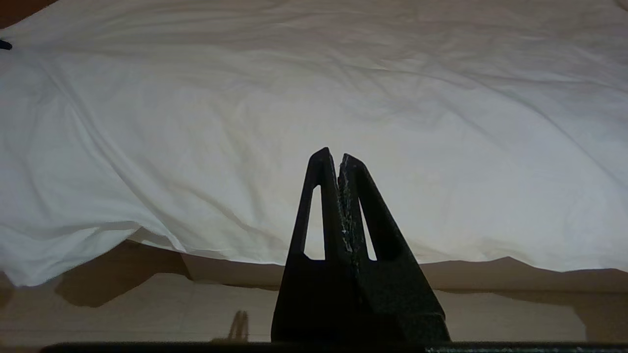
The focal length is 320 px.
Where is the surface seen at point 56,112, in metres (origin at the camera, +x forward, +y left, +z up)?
(0.424, 0.351, 0.090)

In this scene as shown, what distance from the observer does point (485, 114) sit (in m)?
0.42

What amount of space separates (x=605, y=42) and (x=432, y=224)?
51.2cm

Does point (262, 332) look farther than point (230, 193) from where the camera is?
Yes

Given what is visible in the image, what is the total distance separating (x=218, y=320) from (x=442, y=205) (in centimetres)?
60.7

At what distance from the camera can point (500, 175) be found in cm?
41.9

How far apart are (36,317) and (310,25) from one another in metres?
0.93

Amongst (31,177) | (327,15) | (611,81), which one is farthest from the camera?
(327,15)

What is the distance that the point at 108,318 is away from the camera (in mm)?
762

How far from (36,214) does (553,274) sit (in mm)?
1011

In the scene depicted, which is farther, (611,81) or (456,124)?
(611,81)

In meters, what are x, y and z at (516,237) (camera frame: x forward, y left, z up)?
(0.454, -0.290, -0.085)

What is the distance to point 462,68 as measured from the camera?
1.561 feet

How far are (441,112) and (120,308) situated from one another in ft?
2.79

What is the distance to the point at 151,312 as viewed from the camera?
2.544 ft

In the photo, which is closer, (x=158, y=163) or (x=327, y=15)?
(x=158, y=163)

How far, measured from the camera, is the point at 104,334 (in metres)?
0.74

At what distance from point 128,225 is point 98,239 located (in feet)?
0.14

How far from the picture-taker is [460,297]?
2.679 ft

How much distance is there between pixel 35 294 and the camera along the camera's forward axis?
0.80m

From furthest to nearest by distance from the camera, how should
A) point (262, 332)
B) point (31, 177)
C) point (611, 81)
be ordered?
point (262, 332) > point (611, 81) > point (31, 177)

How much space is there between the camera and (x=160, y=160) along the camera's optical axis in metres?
0.43

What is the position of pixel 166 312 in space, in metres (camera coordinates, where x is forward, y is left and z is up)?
(0.776, 0.370, -0.329)
